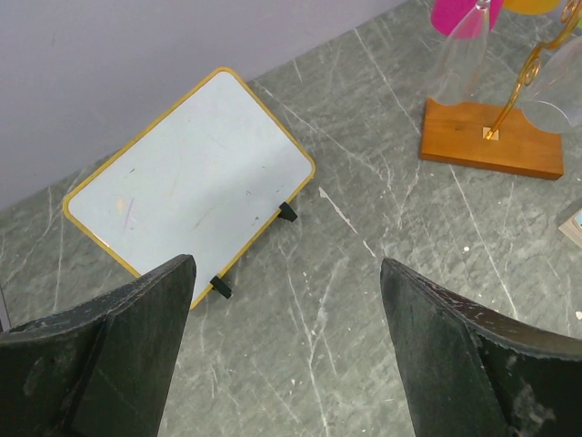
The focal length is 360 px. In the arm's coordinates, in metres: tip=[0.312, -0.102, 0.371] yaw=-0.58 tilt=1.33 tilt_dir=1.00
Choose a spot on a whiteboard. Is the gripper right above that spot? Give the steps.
Whiteboard: pixel (203, 181)
Spot straight below the gripper: (313, 354)
Error right in the image ≈ -0.145 m
Error up in the image ≈ 0.217 m
Image right, in the arm's axes = (cos(yaw), sin(yaw)) = (cos(-0.58), sin(-0.58)) = (0.836, -0.548)
Image up, in the arm's axes = (-sin(yaw), cos(yaw)) = (0.548, 0.836)
Move = error right × image right + error up × image up = -0.145 × (0.836, -0.548) + 0.217 × (0.548, 0.836) = (-0.002, 0.261) m
Target = tip + move = (0.312, -0.102) + (-0.002, 0.261) = (0.310, 0.159) m
Length of the move = √((-0.002)² + 0.261²) = 0.261 m
Lined up (within 0.02 m)? 0.261 ≥ 0.02, so no
